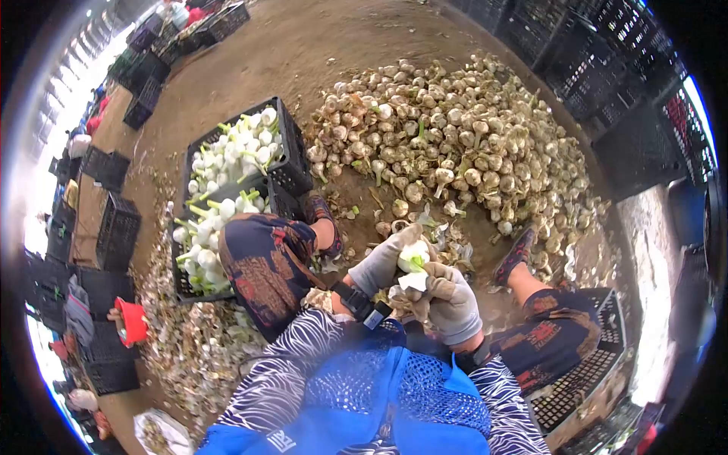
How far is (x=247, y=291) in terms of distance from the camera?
0.323 m

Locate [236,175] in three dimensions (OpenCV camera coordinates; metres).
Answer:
(-0.430, -0.167, 0.656)

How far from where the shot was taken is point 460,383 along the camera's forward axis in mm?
250

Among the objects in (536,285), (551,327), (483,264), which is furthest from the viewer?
(483,264)

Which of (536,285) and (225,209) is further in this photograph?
(225,209)

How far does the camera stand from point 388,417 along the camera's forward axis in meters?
0.180

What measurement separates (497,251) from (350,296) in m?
0.561

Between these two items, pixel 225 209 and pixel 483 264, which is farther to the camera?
pixel 483 264

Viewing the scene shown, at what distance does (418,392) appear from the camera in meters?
0.230

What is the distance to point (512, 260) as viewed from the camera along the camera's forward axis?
0.622 metres

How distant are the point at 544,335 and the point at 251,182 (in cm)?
79.4

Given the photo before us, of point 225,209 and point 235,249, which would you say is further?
point 225,209

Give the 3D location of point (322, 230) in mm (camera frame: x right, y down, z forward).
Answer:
(-130, 8, 643)

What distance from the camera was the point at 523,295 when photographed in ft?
1.618

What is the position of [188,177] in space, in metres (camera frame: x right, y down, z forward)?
(-0.682, -0.190, 0.674)

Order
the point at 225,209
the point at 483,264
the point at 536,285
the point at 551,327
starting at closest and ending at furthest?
1. the point at 551,327
2. the point at 536,285
3. the point at 225,209
4. the point at 483,264

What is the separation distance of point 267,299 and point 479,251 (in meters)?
0.651

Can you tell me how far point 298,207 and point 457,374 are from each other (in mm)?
698

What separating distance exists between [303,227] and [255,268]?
0.677ft

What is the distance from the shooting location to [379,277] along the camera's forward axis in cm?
36.2

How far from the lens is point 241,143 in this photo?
605mm

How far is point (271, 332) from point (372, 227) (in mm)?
501

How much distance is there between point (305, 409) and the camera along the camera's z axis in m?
0.191
